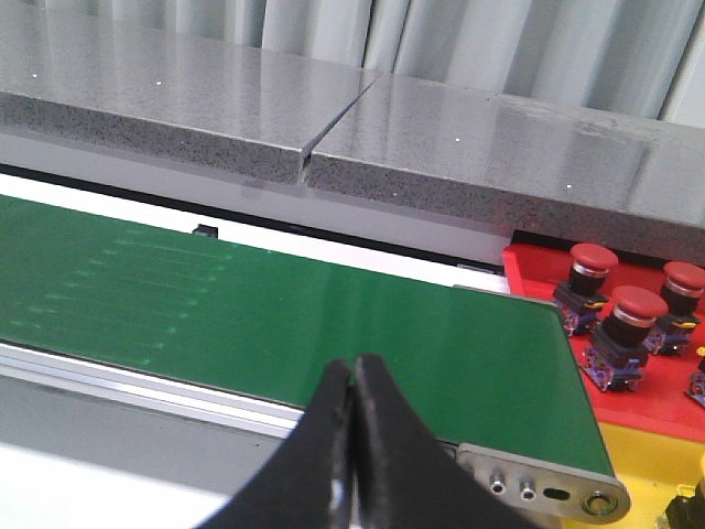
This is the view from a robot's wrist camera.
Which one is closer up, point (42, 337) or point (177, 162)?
Point (42, 337).

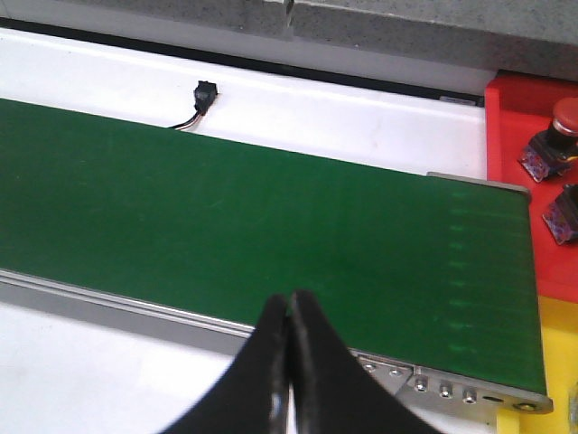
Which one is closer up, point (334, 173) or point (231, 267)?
Point (231, 267).

